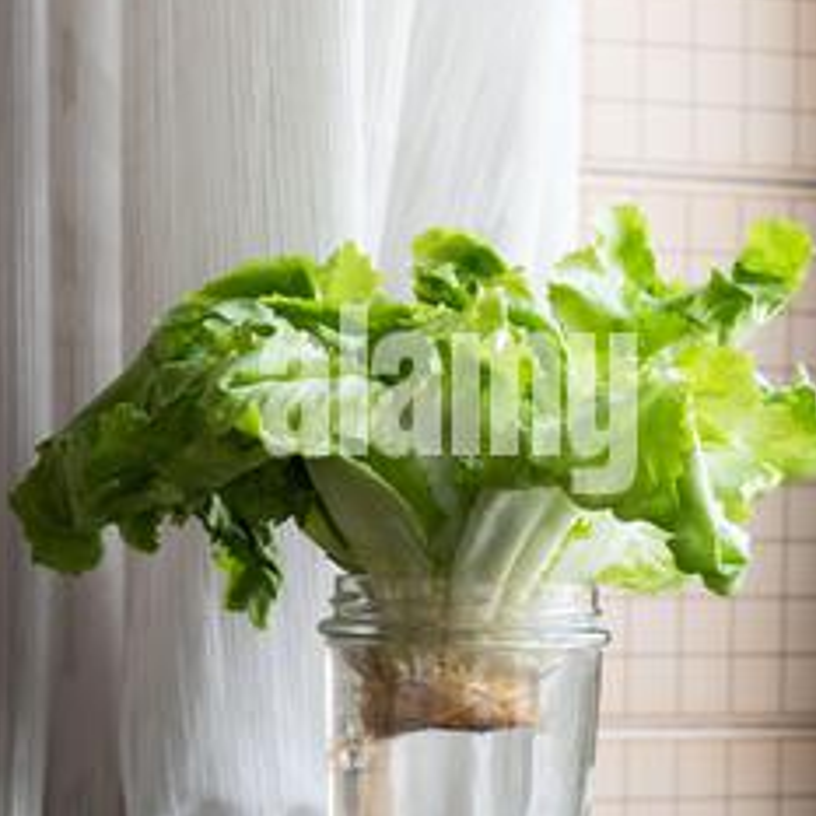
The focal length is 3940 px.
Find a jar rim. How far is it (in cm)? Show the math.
Location: (460, 607)
Edge pixels: (334, 600), (600, 611)
Size in the image = √((600 − 334)² + (611 − 600)²) = 266 px
Real size ≈ 8.8 cm
Distance = focal length × real size ÷ size in the image = 3940 × 8.8 ÷ 266 = 130.3 cm
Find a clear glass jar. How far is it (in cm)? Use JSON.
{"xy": [460, 779], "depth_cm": 126.1}
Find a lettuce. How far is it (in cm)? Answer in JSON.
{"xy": [397, 439], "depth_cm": 129.4}
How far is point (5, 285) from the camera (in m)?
1.588
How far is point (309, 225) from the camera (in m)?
1.546
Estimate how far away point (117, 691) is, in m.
1.579
